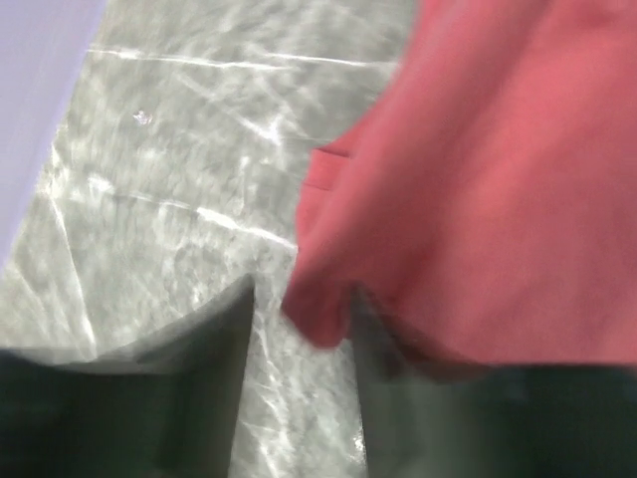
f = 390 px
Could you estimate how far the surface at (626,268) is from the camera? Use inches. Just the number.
5.8
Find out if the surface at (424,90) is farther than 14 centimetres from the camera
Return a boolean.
true
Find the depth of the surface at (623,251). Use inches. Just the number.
5.9
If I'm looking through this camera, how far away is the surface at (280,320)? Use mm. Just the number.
223
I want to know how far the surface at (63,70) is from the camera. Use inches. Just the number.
12.1
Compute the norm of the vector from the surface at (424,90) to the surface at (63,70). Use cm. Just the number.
29.1
